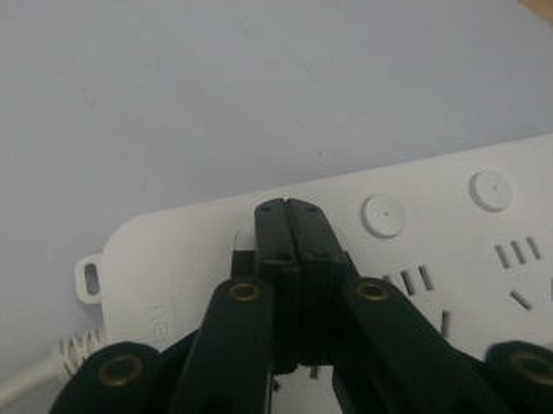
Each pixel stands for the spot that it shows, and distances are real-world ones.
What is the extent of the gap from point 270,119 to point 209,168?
0.119 feet

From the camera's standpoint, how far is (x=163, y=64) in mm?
164

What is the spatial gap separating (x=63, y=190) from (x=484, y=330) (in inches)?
5.99

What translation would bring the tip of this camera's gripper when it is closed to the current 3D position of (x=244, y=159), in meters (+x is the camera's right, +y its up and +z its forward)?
(-0.012, 0.026, 0.044)

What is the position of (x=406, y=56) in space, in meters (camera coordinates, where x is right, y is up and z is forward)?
(0.066, 0.077, 0.197)

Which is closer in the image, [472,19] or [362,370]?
[362,370]

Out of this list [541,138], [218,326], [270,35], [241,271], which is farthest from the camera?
[270,35]

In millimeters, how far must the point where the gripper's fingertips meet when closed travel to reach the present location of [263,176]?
47

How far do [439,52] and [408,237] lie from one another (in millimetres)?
126

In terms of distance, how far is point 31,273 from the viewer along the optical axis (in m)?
0.123

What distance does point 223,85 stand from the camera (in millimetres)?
167

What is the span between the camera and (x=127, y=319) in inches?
3.93

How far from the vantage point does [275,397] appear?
0.100 metres

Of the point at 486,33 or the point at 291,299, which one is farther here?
the point at 486,33

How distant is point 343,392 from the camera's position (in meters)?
0.072

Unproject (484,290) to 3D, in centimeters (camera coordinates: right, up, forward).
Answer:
(6.6, -2.7, 12.6)

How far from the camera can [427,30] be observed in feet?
0.680

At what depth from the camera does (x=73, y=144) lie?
0.143 m

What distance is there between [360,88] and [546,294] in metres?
0.111

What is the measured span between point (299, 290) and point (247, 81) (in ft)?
0.404

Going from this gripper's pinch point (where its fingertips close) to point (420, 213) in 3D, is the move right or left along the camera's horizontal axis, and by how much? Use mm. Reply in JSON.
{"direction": "right", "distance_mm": 49}

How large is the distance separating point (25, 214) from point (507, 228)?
17.1 cm

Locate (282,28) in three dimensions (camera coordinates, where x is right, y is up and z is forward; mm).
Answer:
(3, 89, 186)

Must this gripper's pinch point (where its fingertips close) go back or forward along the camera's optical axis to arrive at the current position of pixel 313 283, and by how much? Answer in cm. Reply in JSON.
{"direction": "back", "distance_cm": 3.8}

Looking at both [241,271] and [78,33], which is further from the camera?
[78,33]

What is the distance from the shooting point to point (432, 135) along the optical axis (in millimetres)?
183

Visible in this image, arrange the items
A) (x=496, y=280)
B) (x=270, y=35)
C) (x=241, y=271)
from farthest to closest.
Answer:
(x=270, y=35) > (x=496, y=280) > (x=241, y=271)
